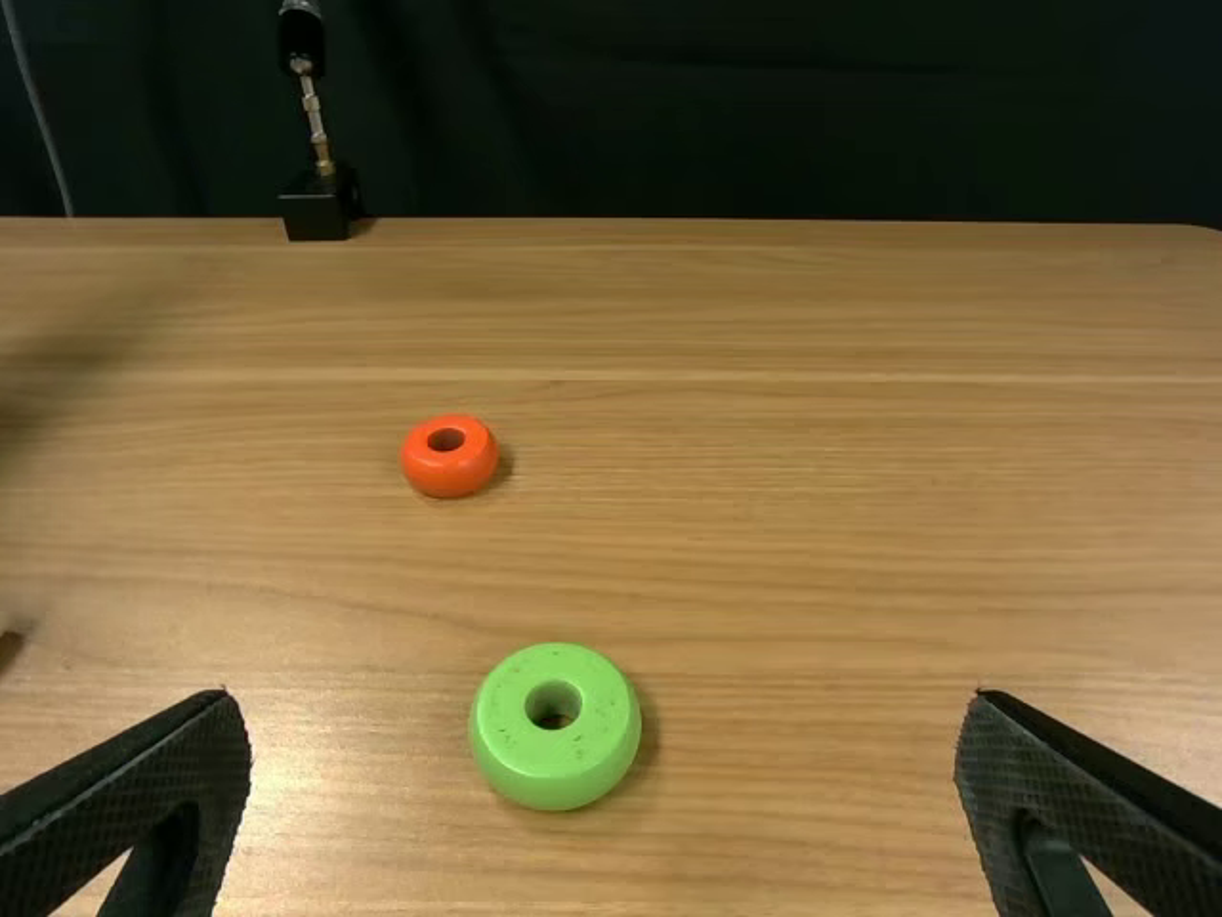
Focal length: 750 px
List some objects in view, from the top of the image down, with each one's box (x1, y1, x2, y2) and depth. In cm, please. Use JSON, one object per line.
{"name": "orange ring", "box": [399, 415, 498, 499], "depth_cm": 32.4}
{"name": "green ring", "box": [470, 644, 642, 810], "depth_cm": 23.6}

